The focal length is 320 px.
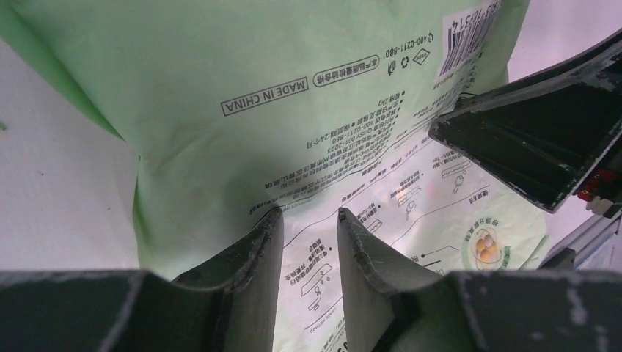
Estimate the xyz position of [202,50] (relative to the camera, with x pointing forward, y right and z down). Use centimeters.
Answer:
(9.0, -3.2, -3.6)

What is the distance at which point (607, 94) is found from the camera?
135 mm

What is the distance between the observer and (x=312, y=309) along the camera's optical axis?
18.4cm

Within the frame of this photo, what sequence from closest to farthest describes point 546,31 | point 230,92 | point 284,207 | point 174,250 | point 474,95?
point 230,92
point 174,250
point 284,207
point 474,95
point 546,31

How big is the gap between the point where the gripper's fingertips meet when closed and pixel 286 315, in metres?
0.06

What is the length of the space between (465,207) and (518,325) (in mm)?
242

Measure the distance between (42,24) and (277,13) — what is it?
62 mm

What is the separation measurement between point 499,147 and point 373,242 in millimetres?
116

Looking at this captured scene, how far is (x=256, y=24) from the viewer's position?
0.309ft

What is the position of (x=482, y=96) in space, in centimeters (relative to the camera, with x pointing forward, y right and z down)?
(19.6, 10.6, -5.1)

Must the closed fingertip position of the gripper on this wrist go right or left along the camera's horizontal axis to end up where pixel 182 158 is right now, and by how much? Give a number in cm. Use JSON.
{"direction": "left", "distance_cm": 4.2}

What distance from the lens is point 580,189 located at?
15.8 cm

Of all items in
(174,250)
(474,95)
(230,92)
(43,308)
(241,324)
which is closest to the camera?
(43,308)

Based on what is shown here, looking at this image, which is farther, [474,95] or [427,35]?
[474,95]

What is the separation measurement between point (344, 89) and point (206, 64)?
52mm

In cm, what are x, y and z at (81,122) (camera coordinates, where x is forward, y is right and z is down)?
(11.2, -8.3, -2.0)

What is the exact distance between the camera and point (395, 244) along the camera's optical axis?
8.47 inches

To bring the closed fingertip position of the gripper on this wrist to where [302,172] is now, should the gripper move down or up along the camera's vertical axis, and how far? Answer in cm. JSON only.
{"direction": "up", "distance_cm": 2.0}

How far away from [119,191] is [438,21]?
15.0 centimetres

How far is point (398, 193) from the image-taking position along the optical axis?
0.677ft

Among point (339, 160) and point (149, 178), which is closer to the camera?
point (149, 178)

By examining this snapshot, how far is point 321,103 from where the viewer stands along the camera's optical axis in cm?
11.8

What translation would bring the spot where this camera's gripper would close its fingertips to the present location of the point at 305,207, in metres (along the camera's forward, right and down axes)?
(0.008, -0.002, -0.003)

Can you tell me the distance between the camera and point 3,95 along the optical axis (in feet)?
0.33

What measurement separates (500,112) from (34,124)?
0.671 feet

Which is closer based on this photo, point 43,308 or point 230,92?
point 43,308

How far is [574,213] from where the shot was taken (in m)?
0.42
